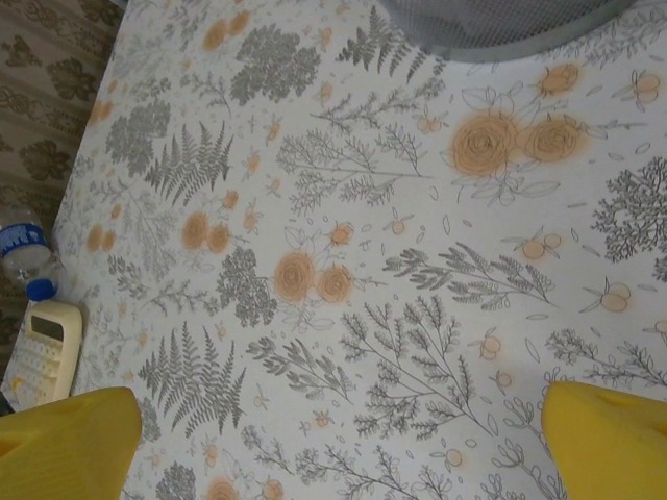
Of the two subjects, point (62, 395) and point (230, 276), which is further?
point (62, 395)

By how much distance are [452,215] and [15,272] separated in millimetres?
600

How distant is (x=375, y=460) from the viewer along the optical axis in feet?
0.858

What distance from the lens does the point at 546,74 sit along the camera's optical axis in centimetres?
25.0

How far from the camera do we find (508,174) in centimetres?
25.2

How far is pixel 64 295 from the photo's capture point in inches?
22.01

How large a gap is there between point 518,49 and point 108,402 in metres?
0.284

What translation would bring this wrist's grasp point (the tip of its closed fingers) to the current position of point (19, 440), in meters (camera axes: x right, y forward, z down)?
(-0.056, -0.023, -0.002)

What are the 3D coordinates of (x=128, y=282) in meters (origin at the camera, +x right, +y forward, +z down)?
(-0.242, 0.471, 0.039)

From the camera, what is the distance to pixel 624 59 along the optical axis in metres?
0.227

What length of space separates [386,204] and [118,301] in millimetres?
355

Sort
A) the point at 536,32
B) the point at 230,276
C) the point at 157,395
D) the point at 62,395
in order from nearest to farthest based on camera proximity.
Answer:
1. the point at 536,32
2. the point at 230,276
3. the point at 157,395
4. the point at 62,395

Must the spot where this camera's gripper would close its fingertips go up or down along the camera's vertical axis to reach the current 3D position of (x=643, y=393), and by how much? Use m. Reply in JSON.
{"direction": "down", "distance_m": 0.034}

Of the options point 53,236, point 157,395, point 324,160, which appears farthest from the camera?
point 53,236

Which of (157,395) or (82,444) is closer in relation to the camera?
(82,444)

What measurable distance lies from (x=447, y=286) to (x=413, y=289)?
0.077ft

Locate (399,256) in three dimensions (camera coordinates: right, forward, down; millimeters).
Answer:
(44, 282, 5)

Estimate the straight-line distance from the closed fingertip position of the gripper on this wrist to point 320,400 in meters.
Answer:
0.214

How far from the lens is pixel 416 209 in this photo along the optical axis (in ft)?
0.925

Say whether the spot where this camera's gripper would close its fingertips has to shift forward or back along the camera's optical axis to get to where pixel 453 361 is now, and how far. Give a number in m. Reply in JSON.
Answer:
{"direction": "forward", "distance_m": 0.154}

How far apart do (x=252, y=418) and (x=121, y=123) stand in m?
0.458

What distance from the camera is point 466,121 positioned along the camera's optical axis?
0.900 ft

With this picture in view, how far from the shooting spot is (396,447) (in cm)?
25.6

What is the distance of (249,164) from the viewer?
0.391 metres

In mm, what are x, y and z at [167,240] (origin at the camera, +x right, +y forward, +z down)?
(-185, 443, -11)

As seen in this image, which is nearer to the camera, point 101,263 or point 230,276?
point 230,276

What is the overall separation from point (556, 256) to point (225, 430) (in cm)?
28.5
